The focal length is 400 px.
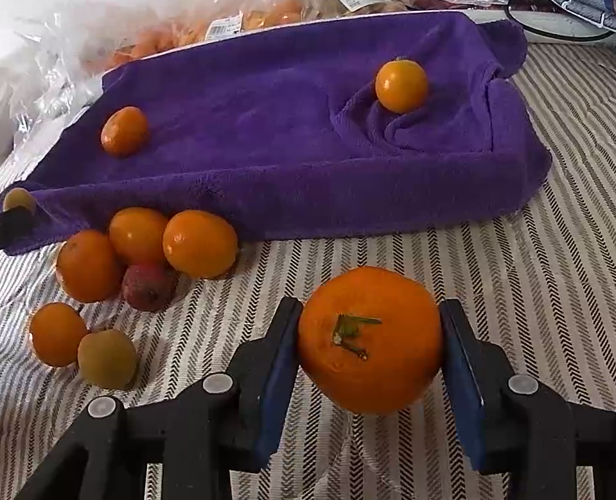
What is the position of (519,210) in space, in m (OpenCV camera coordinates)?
(0.099, -0.017, 0.167)

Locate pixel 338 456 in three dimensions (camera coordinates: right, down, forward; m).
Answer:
(0.008, 0.070, 0.120)

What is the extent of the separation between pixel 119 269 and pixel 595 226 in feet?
0.781

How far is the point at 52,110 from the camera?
35.4 cm

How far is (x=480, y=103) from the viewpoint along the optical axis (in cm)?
18.7

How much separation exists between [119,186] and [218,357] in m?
0.109

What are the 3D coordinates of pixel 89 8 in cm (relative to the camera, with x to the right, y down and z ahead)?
(-27.3, -26.9, 35.2)

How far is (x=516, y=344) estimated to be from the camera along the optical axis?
0.424ft

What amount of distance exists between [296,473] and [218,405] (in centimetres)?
6.3

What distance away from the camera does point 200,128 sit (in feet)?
0.914

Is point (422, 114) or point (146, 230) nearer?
point (146, 230)

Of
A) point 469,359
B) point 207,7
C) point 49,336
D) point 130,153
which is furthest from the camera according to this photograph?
point 207,7

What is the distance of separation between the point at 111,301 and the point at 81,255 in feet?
0.097

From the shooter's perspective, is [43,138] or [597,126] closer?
[597,126]

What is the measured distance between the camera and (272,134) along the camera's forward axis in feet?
0.815

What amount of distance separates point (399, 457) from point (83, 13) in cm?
49.6

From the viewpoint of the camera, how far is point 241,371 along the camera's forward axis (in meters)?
0.087

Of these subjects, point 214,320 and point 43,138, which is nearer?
point 214,320

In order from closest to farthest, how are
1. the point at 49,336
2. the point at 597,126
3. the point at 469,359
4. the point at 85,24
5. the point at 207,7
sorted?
the point at 469,359 → the point at 49,336 → the point at 597,126 → the point at 85,24 → the point at 207,7

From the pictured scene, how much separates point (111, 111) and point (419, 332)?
335mm

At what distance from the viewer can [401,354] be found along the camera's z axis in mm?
95

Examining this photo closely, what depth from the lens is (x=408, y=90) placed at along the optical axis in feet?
0.704

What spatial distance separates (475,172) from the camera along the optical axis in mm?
147
